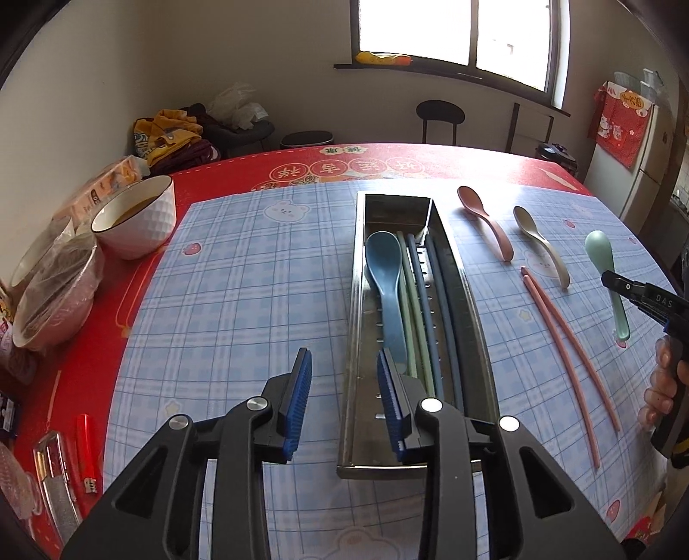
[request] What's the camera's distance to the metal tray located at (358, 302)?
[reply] 7.4 in
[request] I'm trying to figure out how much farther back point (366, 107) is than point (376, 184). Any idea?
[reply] 25.7 in
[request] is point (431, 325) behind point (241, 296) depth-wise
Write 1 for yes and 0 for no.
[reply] 0
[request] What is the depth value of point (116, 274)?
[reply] 11.1 in
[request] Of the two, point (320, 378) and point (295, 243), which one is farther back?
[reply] point (295, 243)
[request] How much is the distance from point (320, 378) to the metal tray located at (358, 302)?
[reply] 2.5 in
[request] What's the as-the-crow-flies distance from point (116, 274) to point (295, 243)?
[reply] 10.9 in
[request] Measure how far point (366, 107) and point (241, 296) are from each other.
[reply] 47.0 in
